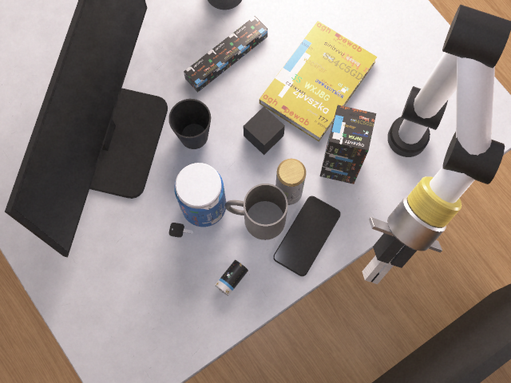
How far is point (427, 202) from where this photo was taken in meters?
1.040

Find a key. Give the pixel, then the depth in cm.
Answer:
(178,230), 141.7 cm

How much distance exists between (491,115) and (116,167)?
0.759 m

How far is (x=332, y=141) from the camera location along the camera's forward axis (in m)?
1.257

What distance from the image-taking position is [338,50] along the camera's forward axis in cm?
150.0

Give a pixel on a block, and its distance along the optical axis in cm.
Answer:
(263, 130), 141.6 cm

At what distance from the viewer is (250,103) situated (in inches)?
58.80

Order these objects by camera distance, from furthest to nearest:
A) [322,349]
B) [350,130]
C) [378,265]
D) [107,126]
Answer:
[322,349], [107,126], [350,130], [378,265]

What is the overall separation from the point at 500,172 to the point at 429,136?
1036 mm

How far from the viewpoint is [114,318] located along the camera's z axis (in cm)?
137.3

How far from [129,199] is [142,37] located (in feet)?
1.157

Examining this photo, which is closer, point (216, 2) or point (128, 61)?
point (128, 61)

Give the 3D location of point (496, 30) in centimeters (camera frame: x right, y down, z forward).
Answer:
(28.9, -19.3, 87.9)

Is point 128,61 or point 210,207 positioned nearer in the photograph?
point 210,207

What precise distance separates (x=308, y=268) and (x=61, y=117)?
1.782 ft

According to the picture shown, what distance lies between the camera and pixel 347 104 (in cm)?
149.2

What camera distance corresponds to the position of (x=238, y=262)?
137.0cm

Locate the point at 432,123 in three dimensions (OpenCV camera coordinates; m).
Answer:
(0.313, -0.121, 1.296)

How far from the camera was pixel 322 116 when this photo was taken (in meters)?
1.460
